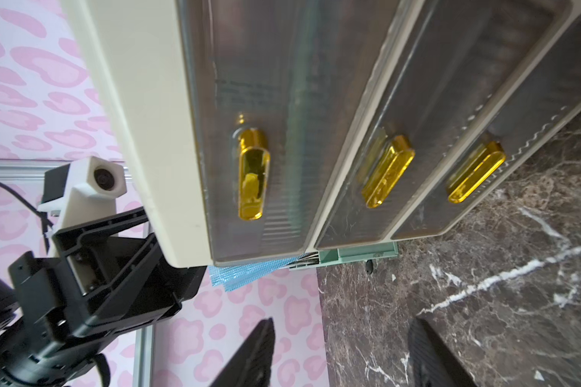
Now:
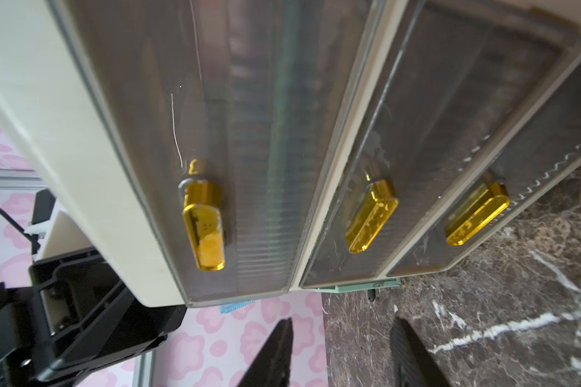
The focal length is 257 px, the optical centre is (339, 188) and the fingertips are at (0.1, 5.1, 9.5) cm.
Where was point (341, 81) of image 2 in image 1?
[381, 37]
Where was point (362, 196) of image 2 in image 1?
[381, 151]
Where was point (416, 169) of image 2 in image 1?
[427, 127]
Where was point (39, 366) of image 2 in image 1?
[74, 323]
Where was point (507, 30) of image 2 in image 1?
out of view
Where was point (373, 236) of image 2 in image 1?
[388, 191]
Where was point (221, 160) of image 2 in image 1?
[269, 112]
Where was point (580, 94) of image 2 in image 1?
[566, 59]
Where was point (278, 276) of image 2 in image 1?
[295, 240]
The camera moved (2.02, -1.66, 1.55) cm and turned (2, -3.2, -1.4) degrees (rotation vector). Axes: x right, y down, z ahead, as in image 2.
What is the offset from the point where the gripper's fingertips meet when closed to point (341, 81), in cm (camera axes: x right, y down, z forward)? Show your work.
Match in image 1: (381, 37)
Lens distortion: small
With the camera's turn undone = (381, 37) rotated by (-2, 3.2, 1.4) degrees = (398, 48)
Parallax in x = 398 − 341 = 57 px
Pixels from centre = 398 − 339 = 59 px
Depth = (focal length × move right − pixels from centre × move ahead) ÷ parallax = (257 × 2.02 − 59 × 1.55) ÷ 57 = (519.14 − 91.45) ÷ 57 = 427.69 ÷ 57 = 7.5 cm
Right of the camera ≈ 0.1 cm
Down from the camera ≈ -2.9 cm
Offset = (right, down, depth) − fingertips = (0.1, -2.9, 7.5) − (0.1, 5.1, 9.5) = (0.0, -8.0, -2.0) cm
Between the fingers? no
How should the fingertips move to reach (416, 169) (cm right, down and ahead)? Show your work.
Match in image 1: (427, 127)
Lens distortion: small, but non-square pixels can throw off triangulation
Depth by eye ≈ 11.6 cm
Right of the camera = (x − centre x) × depth ÷ focal length = (416 − 339) × 11.6 ÷ 257 = 3.5 cm
Down from the camera = (y − centre y) × depth ÷ focal length = (169 − 188) × 11.6 ÷ 257 = -0.9 cm
Offset = (right, down, depth) − fingertips = (3.5, -0.9, 11.6) − (0.1, 5.1, 9.5) = (3.4, -6.0, 2.1) cm
Between the fingers? no
